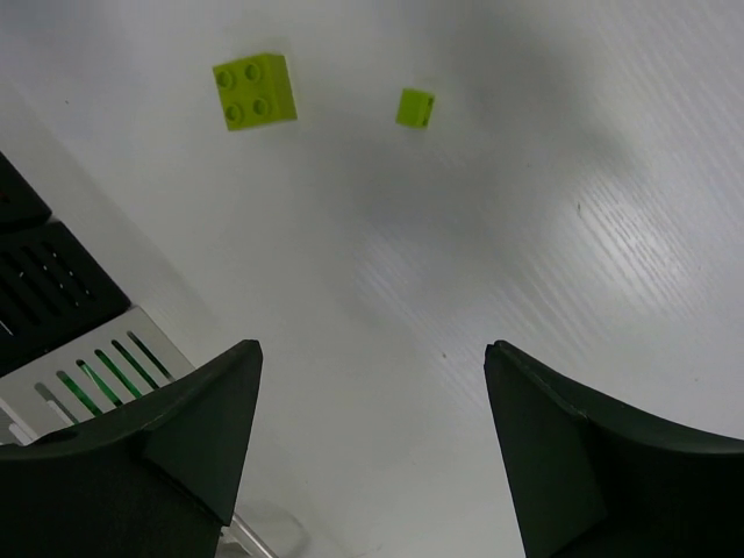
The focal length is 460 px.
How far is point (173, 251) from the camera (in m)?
0.295
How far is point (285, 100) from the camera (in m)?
0.230
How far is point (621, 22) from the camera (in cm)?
18.7
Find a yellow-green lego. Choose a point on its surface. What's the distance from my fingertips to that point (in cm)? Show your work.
Where the fingertips would meet: at (371, 351), depth ≈ 14.9 cm
Yellow-green lego: at (254, 86), depth ≈ 22.3 cm
Forward = object depth - fingertip depth = 22.3 - 14.9 = 7.4 cm
Right of the fingertips ≈ -5.9 cm
Down from the fingertips ≈ -11.9 cm
Distance = sqrt(forward^2 + right^2 + down^2) = sqrt(7.4^2 + (-5.9)^2 + (-11.9)^2) = 15.2 cm
